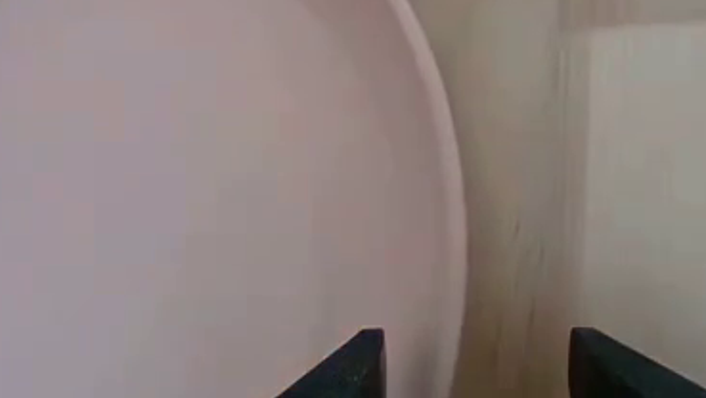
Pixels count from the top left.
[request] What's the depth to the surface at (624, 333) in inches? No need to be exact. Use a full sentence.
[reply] In camera coordinates, the surface at (624, 333) has a depth of 4 inches.
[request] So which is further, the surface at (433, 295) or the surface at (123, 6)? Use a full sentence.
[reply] Between the surface at (123, 6) and the surface at (433, 295), the one that lies farther from the camera is the surface at (123, 6).
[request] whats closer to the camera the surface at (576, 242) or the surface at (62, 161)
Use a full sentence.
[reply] The nearer to the camera, of the surface at (576, 242) and the surface at (62, 161), is the surface at (576, 242).
